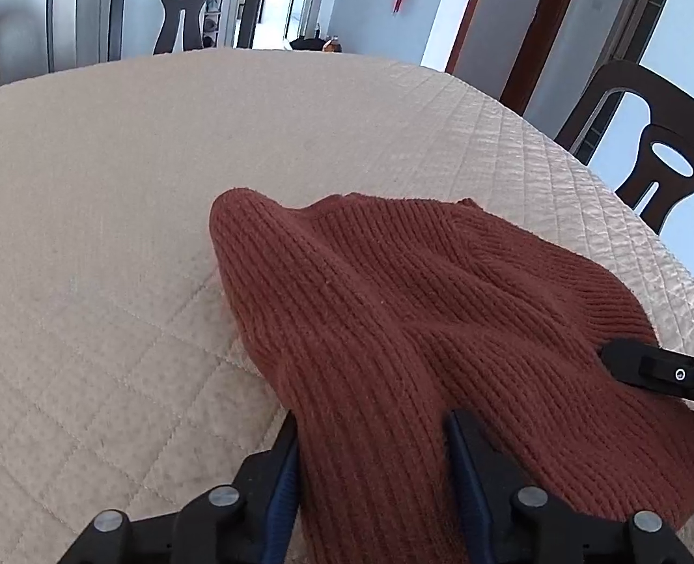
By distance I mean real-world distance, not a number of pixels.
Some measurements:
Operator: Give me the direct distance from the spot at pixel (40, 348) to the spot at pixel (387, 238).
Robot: roughly 16.6 centimetres
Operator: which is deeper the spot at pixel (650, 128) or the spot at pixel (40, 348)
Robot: the spot at pixel (650, 128)
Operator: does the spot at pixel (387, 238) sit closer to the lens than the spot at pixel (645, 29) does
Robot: yes
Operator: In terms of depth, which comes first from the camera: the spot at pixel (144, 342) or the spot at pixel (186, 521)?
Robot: the spot at pixel (186, 521)
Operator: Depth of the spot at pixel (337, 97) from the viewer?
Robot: roughly 39.2 centimetres
